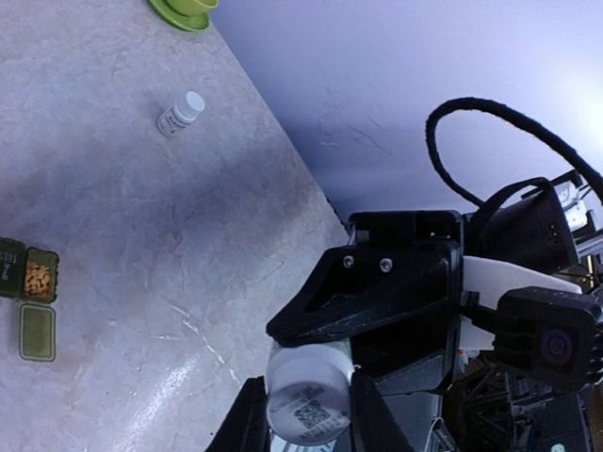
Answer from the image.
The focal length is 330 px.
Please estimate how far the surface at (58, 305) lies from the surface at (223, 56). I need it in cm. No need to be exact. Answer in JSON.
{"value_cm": 53}
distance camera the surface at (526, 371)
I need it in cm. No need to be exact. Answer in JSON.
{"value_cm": 11}
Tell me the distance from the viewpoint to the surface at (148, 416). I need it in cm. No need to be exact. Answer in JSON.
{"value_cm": 23}
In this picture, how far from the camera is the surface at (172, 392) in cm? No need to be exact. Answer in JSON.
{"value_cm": 26}
